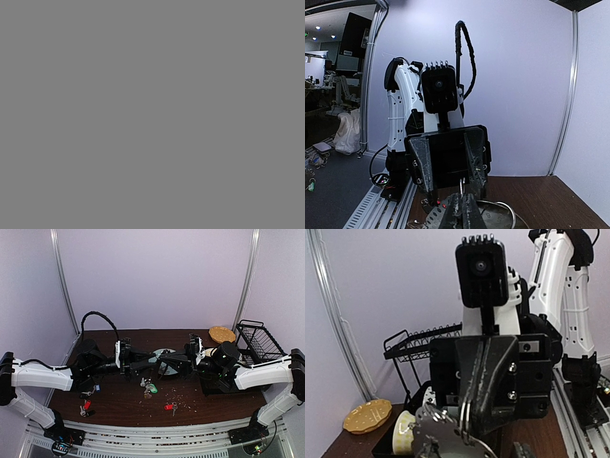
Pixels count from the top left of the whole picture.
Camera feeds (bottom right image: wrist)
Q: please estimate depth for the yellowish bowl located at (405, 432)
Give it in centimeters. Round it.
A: Approx. 46 cm
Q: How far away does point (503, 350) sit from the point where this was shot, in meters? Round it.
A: Approx. 0.15 m
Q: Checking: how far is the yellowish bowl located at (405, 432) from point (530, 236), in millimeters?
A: Approx. 476 mm
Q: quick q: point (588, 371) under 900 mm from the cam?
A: Yep
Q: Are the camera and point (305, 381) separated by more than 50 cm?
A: Yep
